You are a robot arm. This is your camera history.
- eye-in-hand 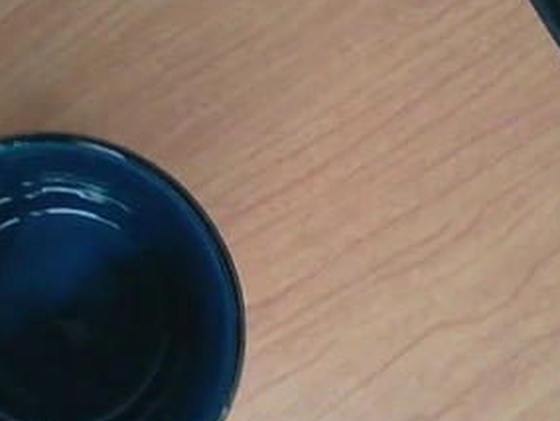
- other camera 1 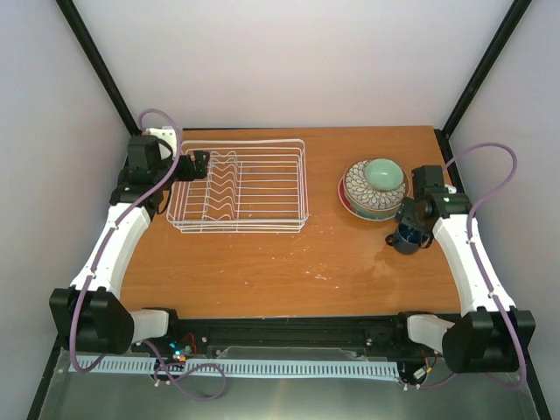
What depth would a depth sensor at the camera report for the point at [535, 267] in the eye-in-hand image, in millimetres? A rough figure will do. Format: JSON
{"value_mm": 291}
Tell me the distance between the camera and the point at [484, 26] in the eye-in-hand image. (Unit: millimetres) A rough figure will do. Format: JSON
{"value_mm": 297}
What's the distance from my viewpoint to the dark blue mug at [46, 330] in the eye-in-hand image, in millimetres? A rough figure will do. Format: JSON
{"value_mm": 241}
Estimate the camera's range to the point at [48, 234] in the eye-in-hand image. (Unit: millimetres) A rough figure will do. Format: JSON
{"value_mm": 243}
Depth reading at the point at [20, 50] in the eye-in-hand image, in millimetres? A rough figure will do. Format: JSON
{"value_mm": 253}
